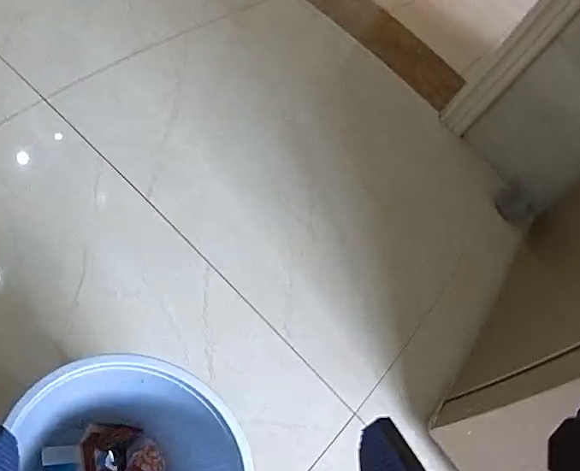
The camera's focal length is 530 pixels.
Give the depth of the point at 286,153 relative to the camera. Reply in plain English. The point at 286,153 appears at a camera distance of 41.0 in.
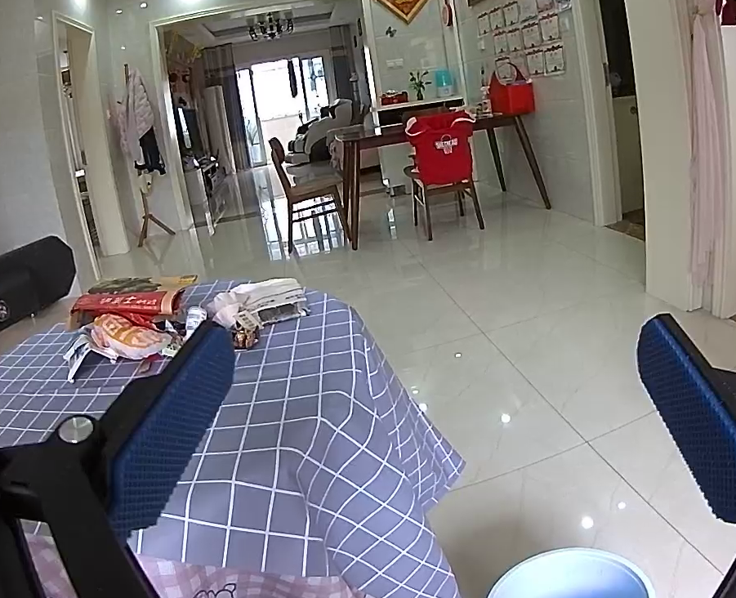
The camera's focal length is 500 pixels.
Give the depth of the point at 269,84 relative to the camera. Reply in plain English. The point at 269,84 appears at a camera distance of 193.2 in.
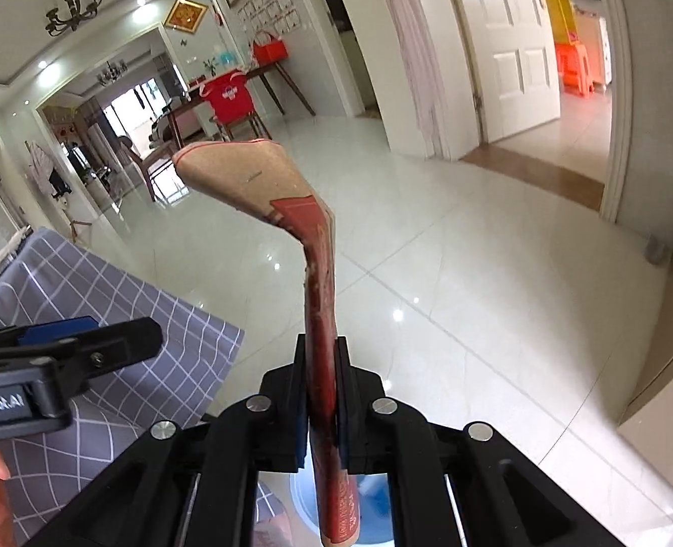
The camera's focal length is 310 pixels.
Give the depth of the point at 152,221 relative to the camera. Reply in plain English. The point at 152,221 appears at a camera distance of 87.2 in.
